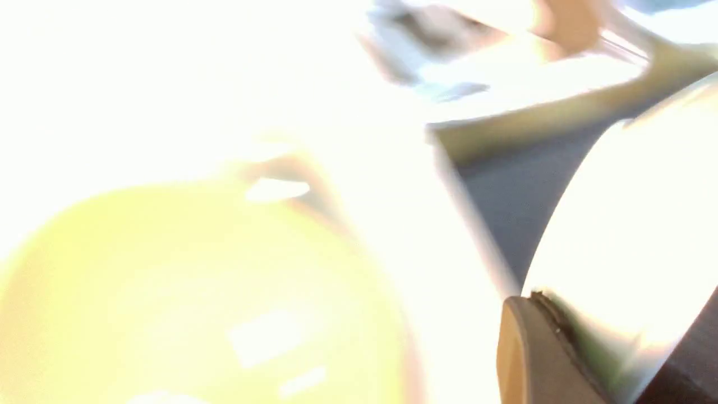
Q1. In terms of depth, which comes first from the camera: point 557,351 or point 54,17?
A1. Of point 557,351 and point 54,17, the lower depth value goes to point 557,351.

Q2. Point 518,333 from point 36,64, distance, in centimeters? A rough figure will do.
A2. The estimated distance from point 36,64 to point 518,333 is 39 centimeters.

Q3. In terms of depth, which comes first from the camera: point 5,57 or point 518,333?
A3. Of point 5,57 and point 518,333, the camera is closer to point 518,333.

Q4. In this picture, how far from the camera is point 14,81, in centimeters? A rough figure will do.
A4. The range from the camera to point 14,81 is 36 centimeters.

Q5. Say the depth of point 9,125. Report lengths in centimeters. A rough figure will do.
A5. The camera sees point 9,125 at a depth of 35 centimeters.

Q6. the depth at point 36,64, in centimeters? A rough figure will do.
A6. From the viewpoint of this photo, point 36,64 is 36 centimeters away.

